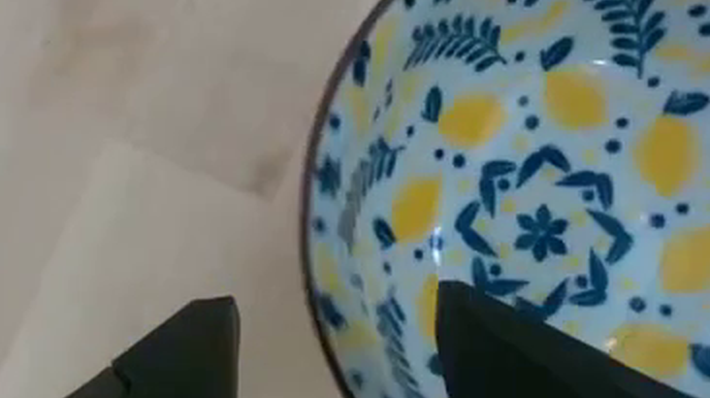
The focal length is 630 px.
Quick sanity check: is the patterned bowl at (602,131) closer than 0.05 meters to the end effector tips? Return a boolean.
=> false
